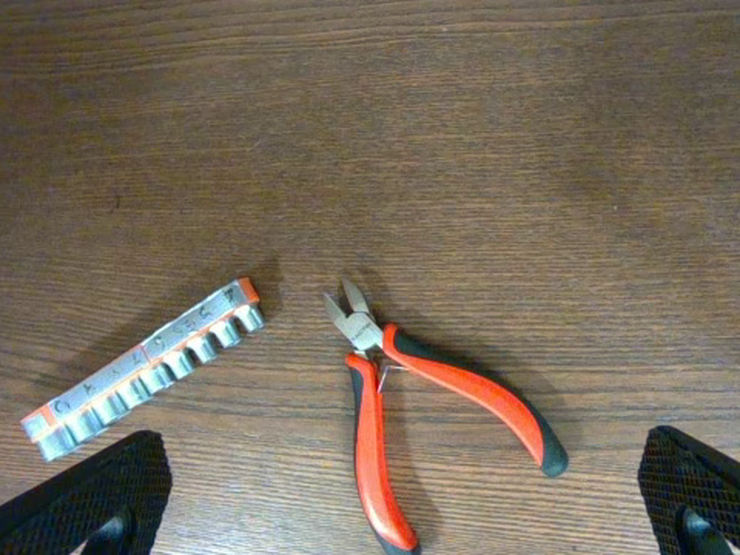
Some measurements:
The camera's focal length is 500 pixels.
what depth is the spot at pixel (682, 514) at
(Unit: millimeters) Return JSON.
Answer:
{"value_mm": 79}
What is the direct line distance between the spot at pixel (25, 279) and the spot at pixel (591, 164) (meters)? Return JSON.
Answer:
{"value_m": 0.274}
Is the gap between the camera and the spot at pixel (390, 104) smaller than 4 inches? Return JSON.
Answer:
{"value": false}
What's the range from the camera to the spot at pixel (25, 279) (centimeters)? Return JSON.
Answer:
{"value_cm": 26.4}
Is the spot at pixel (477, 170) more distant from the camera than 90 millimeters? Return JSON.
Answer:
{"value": true}
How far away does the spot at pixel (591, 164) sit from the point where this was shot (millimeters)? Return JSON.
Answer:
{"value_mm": 192}
